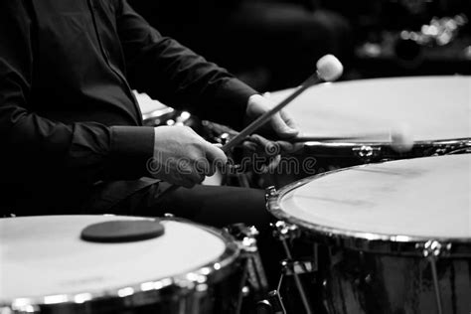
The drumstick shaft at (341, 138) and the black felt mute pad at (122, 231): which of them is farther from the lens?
Comparing how far the drumstick shaft at (341, 138) and the black felt mute pad at (122, 231) are from the camera, the farther is the drumstick shaft.

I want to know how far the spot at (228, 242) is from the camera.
The camera depth at the spot at (228, 242) is 1.90 m.

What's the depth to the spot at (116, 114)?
From the lens, the spot at (116, 114) is about 2.30 m away.

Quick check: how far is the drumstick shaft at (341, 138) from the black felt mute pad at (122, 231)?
Measured in 3D, the distance from the drumstick shaft at (341, 138) to the black felt mute pad at (122, 231) is 0.64 m.

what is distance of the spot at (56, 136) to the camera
Seen from the camera, the spot at (56, 136) lies at a depth of 2.13 m.

